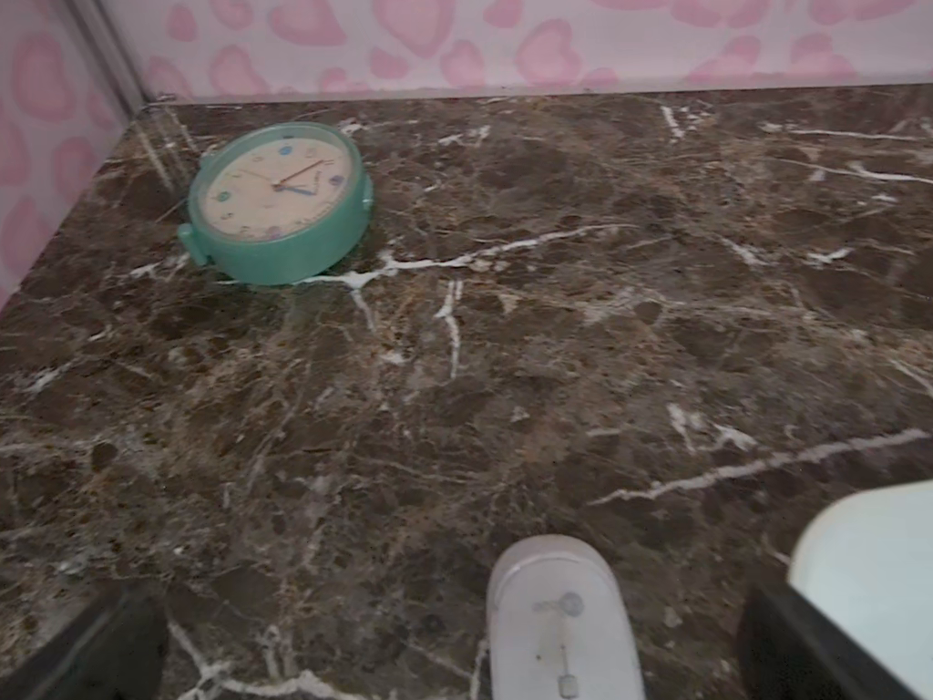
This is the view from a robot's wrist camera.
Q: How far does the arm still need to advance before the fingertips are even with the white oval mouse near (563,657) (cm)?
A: 8.5 cm
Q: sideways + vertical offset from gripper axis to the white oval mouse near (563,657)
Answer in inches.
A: 1.7 in to the right, 5.7 in down
